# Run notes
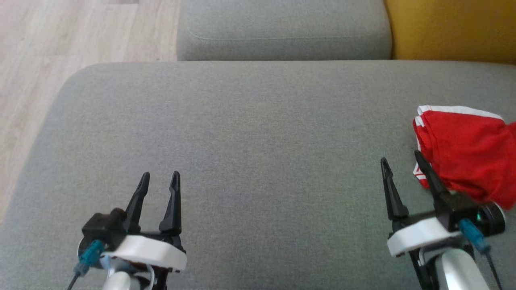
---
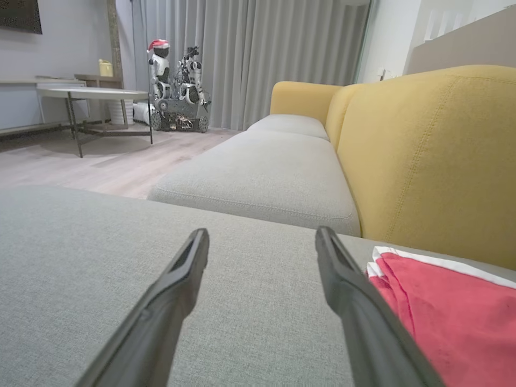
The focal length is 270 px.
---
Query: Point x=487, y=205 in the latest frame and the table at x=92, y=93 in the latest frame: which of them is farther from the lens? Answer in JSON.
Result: {"result": "table at x=92, y=93 in the latest frame"}
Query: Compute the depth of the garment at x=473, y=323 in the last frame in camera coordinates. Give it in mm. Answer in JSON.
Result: {"result_mm": 175}
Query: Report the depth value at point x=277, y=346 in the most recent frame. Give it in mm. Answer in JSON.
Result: {"result_mm": 225}
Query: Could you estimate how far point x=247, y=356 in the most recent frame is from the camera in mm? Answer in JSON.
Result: {"result_mm": 214}
